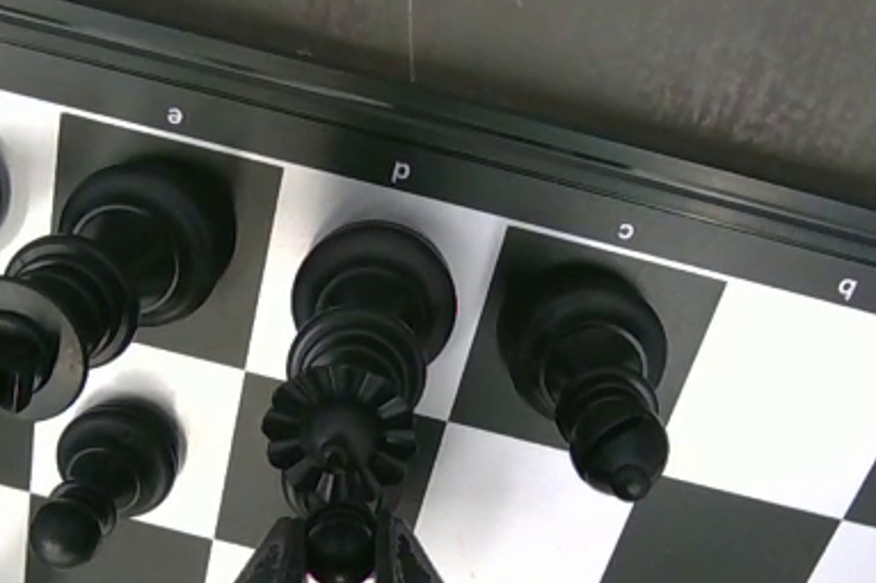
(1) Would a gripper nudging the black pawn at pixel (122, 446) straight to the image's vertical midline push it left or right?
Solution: right
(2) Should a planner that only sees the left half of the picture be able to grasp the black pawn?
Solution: yes
